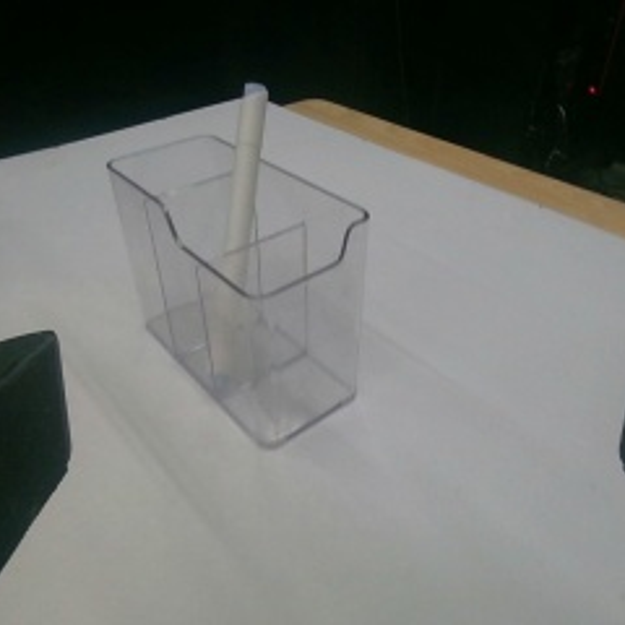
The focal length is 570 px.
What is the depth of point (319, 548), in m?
0.224
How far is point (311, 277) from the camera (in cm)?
22.0
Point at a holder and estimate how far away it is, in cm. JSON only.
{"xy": [251, 300], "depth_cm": 21.0}
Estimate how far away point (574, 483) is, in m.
0.247
